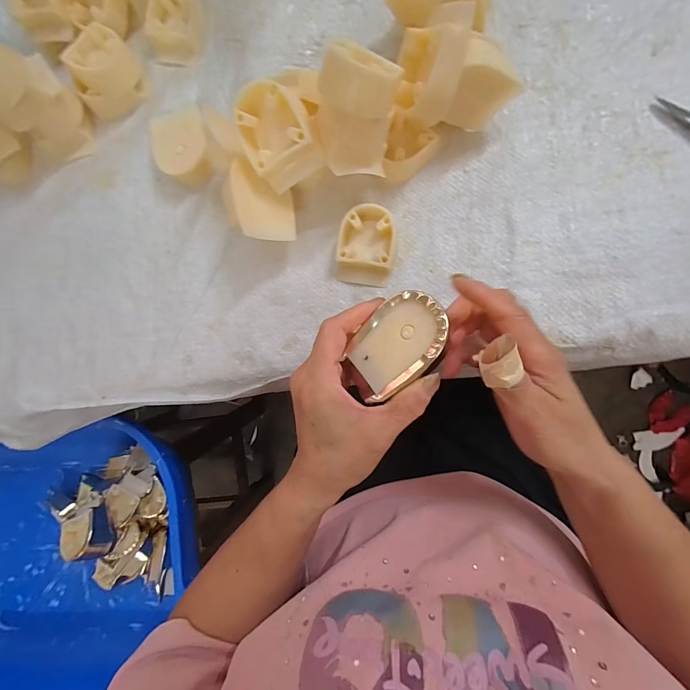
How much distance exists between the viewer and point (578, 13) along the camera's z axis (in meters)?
0.269

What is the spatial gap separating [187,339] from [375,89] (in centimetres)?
23.9

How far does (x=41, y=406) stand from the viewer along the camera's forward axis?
1.020 feet

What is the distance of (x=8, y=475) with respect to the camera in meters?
0.588

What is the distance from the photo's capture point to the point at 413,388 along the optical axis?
19.5 cm

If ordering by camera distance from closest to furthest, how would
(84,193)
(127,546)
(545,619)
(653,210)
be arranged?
(545,619) → (653,210) → (84,193) → (127,546)

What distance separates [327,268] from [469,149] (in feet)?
0.499

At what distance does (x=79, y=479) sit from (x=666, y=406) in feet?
4.342

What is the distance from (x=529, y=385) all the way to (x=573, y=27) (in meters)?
0.302

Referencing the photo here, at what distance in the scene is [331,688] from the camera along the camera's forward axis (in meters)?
0.158

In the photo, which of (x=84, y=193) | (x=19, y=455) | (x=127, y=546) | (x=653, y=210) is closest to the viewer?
(x=653, y=210)

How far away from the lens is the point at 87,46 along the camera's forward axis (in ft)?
0.970

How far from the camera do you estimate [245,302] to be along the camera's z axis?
0.297 meters

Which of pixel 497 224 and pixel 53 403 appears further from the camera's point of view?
pixel 53 403

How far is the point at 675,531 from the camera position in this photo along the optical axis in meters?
0.208

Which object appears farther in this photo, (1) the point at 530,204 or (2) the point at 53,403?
(2) the point at 53,403

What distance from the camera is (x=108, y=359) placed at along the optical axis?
309 mm

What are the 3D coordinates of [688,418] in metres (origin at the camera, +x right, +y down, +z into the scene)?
(0.883, 0.188, 0.861)

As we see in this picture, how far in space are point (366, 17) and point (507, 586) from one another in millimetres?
456

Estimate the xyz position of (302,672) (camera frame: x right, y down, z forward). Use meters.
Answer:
(-0.021, 0.163, 0.167)

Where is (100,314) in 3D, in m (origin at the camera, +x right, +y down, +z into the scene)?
(-0.229, -0.029, 0.313)

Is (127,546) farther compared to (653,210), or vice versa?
(127,546)

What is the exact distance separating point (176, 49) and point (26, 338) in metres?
0.310
